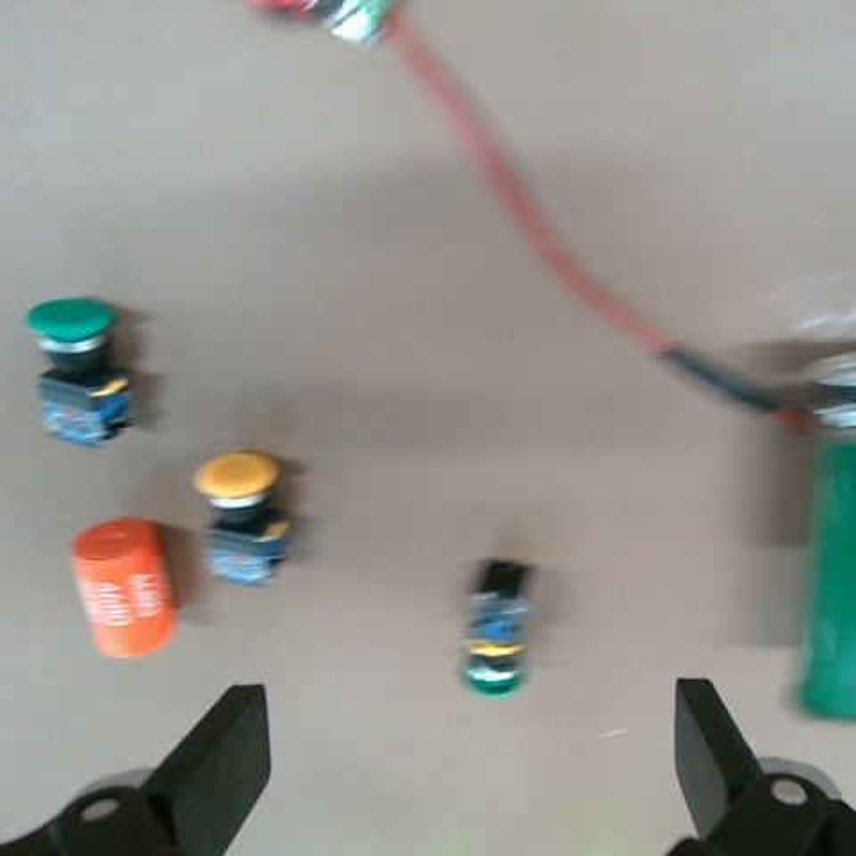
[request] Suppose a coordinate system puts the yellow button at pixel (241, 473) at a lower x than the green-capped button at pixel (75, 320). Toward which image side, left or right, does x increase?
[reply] left
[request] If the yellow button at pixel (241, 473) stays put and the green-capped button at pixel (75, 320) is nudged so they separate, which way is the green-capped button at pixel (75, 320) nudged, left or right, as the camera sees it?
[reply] left
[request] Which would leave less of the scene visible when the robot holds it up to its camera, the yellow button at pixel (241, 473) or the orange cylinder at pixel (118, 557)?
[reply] the orange cylinder
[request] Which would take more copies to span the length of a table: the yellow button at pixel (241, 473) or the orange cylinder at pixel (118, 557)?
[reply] the yellow button
